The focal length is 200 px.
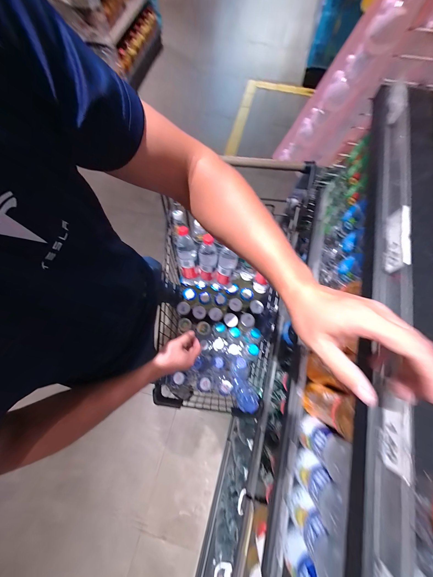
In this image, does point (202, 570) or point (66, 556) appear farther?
point (66, 556)

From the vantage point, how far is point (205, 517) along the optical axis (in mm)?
1001

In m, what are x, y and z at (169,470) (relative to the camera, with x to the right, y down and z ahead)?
(-0.246, 0.954, 1.057)

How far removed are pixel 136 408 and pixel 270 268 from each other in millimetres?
1245

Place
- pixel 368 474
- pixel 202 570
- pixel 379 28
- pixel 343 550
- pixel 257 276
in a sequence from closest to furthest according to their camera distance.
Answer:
pixel 368 474 → pixel 343 550 → pixel 379 28 → pixel 257 276 → pixel 202 570

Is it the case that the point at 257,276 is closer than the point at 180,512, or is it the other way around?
the point at 257,276

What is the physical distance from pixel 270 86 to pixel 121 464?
3.034 m

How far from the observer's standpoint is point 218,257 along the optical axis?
2.336 feet

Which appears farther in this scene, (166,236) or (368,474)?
(166,236)

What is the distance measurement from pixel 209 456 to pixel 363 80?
4.914 feet

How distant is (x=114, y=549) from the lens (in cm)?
96.8

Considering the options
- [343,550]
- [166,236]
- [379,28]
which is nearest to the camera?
[343,550]

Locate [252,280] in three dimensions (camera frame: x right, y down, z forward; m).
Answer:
(0.144, -0.033, 0.804)

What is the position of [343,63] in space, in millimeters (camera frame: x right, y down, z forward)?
(267, -474, 426)

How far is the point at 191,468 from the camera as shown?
1.048 metres

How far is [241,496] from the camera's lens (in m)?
0.680

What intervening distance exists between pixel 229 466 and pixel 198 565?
40.8 centimetres

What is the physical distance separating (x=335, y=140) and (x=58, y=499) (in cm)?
194.3

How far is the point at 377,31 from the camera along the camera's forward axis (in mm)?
361

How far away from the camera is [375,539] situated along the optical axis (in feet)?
0.695

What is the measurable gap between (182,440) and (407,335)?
4.177 feet

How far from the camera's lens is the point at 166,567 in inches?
36.27

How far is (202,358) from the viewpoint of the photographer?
679 mm
